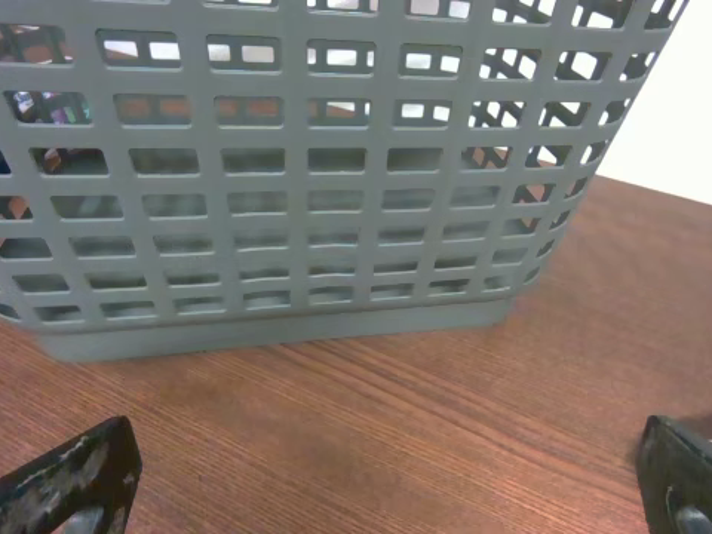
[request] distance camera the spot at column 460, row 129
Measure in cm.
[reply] 20.3
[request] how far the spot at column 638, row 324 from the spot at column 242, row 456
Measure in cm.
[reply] 30.0
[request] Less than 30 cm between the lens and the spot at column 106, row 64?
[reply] yes
